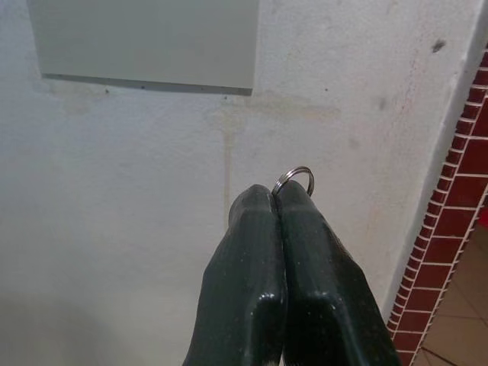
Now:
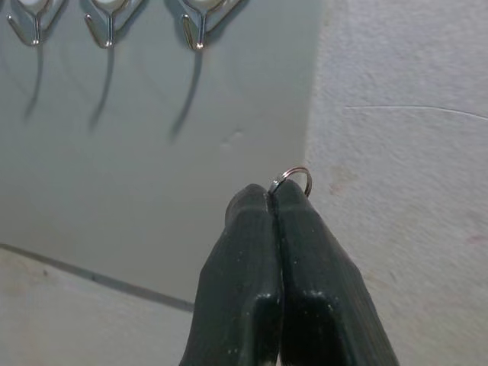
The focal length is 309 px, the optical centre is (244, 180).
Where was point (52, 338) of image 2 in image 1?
[113, 135]
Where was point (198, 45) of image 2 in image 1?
out of view
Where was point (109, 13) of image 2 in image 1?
out of view
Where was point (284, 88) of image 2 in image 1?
out of view
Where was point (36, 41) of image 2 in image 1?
out of view
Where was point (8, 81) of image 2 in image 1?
out of view
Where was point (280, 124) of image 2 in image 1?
out of view
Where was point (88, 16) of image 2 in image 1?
out of view
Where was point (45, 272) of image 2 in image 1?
[106, 91]
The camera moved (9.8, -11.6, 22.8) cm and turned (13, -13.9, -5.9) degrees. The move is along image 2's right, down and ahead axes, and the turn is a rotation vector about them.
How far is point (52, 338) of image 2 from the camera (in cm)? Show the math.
Match in image 1: (113, 135)
Lens distortion: small
Corrected for the turn = (113, 135) rotated by (-13, 13.9, 5.9) degrees = (197, 198)
Shift in x = 197 - 52 = 145 px
Pixels from centre = 197 - 244 = -47 px
Depth = (focal length * move right - pixels from centre * move ahead) / shift = (309 * 9.8 - (-47) * 22.8) / 145 = (3028.2 - (-1071.6)) / 145 = 4099.8 / 145 = 28.3 cm
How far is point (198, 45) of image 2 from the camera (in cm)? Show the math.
Match in image 1: out of view, so can't triangulate
Depth ≈ 17.6 cm
